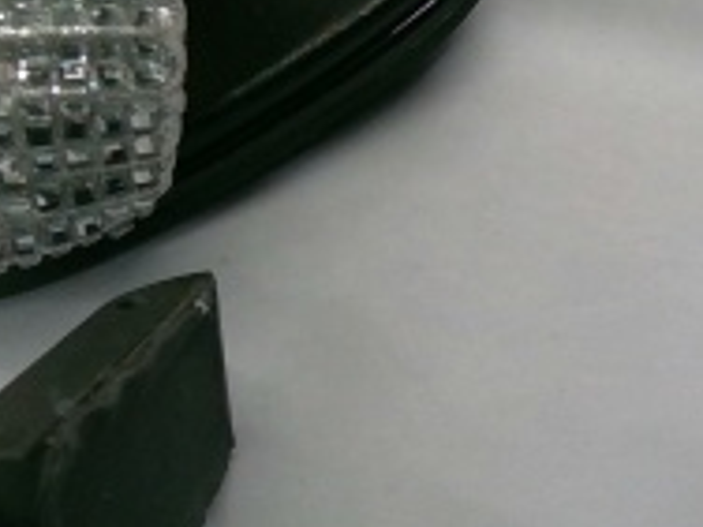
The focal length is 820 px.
(1) Distance of point (46,42) relative to point (547,46)?
A) 0.083 meters B) 0.208 meters C) 0.131 meters
Solution: A
(2) What is the distance between the camera and point (166,368)?
A) 0.019 meters B) 0.031 meters C) 0.049 meters D) 0.080 meters
Solution: D
(3) dist point (166,368) to point (177,457)?
Solution: 0.009 meters
